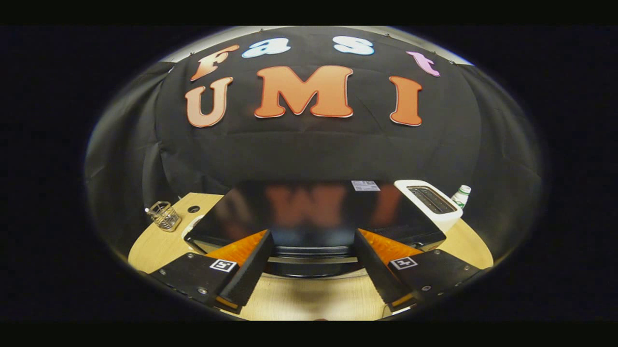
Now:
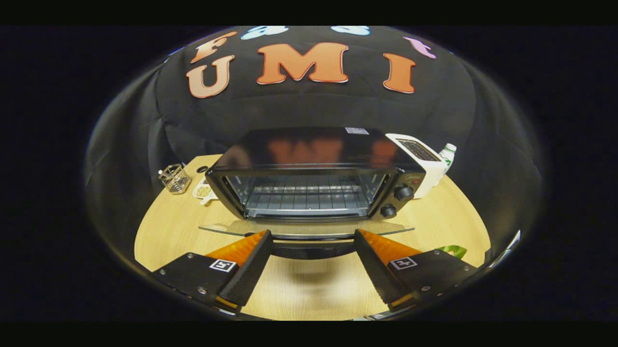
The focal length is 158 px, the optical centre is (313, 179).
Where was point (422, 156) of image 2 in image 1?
[435, 205]
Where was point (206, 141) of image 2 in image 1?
[203, 175]
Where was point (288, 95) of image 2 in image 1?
[288, 132]
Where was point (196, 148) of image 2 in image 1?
[192, 181]
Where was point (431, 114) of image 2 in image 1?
[439, 148]
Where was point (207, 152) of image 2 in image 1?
[203, 188]
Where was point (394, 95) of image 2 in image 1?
[401, 130]
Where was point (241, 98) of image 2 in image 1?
[238, 133]
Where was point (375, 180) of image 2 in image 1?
hidden
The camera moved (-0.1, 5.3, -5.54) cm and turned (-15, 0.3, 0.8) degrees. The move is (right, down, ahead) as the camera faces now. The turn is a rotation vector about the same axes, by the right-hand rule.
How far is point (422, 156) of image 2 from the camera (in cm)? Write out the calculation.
In image 1: (435, 205)
Lens distortion: too large to triangulate
Depth ≈ 33.9 cm
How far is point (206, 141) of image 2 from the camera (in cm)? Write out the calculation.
In image 1: (203, 175)
Lens distortion: too large to triangulate
Depth ≈ 70.4 cm
